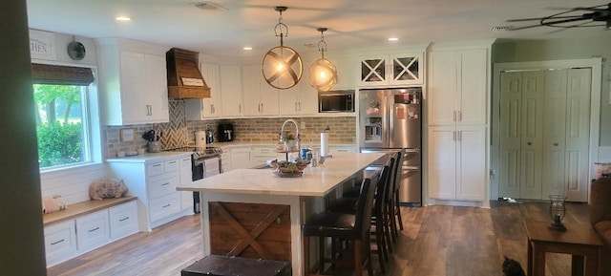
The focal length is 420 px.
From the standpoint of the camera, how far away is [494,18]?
4.36 m

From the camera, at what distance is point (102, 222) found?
15.3ft

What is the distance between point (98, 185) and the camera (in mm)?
5031

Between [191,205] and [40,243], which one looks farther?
[191,205]

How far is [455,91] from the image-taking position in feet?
19.7

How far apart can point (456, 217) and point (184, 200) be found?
3.69 metres

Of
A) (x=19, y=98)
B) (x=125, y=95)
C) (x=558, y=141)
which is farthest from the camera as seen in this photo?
(x=558, y=141)

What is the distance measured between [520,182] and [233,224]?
4.96m

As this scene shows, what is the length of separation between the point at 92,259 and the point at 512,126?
5833 millimetres

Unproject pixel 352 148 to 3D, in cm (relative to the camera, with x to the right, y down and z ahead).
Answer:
(73, 16, 652)

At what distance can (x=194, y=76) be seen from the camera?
6309 mm

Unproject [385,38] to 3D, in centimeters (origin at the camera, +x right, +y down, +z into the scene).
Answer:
(104, -130, 550)

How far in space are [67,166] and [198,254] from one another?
6.36 feet

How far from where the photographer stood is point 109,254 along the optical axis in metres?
4.37

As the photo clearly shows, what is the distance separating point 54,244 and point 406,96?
15.2ft

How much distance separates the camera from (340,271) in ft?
12.3

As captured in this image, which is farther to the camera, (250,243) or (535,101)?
(535,101)

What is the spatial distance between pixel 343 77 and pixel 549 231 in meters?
4.11

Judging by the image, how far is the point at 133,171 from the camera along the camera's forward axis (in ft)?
17.0

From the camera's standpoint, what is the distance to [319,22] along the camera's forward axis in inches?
172

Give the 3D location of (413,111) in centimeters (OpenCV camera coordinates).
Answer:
(154, -38, 598)

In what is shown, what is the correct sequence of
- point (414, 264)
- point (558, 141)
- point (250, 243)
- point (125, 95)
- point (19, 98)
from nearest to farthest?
point (19, 98)
point (250, 243)
point (414, 264)
point (125, 95)
point (558, 141)

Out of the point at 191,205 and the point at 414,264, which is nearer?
the point at 414,264
